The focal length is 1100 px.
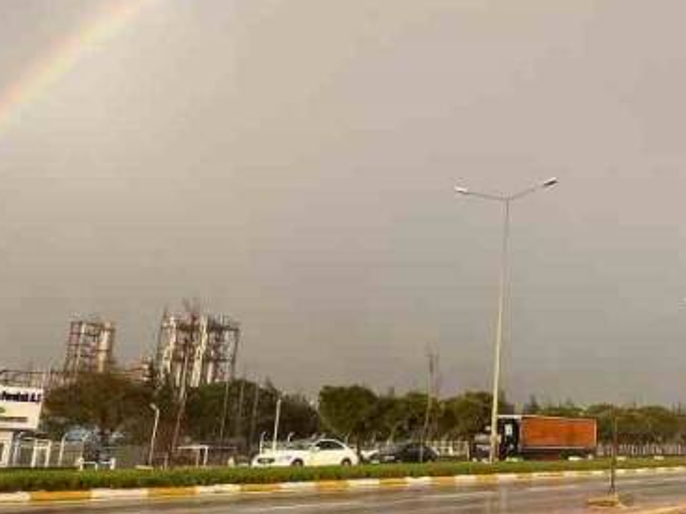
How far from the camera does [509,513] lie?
31.5 metres

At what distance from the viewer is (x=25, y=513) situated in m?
32.9

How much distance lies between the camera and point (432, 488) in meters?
49.3

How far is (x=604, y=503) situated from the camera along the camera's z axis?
33025 mm

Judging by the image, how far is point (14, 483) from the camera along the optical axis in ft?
129

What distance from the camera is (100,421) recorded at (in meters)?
89.2

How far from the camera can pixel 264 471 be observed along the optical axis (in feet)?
167

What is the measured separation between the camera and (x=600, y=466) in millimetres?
74144

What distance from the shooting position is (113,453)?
294ft
